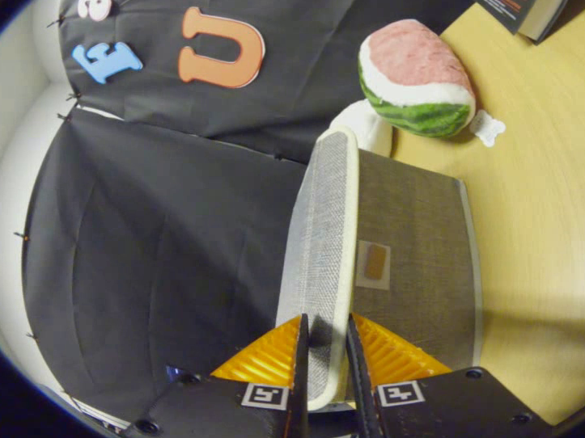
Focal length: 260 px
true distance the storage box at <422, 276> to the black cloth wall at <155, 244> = 108.2 cm
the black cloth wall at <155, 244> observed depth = 101.5 cm
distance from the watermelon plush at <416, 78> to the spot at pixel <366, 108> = 21.2 cm
